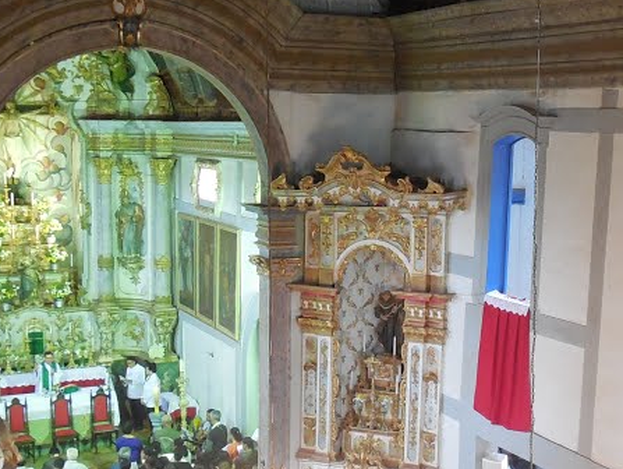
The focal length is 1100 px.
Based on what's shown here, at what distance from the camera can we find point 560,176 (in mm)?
10558

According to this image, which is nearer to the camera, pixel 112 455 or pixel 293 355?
pixel 293 355

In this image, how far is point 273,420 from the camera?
1322 centimetres

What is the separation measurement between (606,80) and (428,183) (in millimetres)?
2933

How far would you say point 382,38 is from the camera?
43.6ft

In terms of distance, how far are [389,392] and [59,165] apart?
8.30 meters

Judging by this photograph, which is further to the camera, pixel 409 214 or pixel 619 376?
pixel 409 214

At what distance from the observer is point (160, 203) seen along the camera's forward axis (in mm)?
18994

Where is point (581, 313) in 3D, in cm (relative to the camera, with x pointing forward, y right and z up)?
(1020, 256, -75)

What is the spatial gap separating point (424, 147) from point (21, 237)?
827cm

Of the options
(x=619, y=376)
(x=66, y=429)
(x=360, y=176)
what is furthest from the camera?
(x=66, y=429)

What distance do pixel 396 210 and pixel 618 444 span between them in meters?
4.04

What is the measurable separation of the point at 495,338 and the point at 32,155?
1001 cm

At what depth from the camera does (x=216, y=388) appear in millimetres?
17236

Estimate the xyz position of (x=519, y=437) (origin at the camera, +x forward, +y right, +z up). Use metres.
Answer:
(11.28, 2.17, -2.12)

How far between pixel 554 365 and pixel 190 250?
350 inches

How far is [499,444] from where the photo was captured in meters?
11.6

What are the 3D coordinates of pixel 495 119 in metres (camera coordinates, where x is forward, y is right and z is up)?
(11.46, 1.94, 1.21)

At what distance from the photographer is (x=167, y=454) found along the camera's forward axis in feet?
51.6

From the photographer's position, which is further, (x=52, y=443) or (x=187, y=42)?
(x=52, y=443)

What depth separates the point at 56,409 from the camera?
16.0 meters

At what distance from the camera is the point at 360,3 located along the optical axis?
44.0 ft

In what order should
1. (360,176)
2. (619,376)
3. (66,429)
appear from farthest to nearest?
(66,429), (360,176), (619,376)
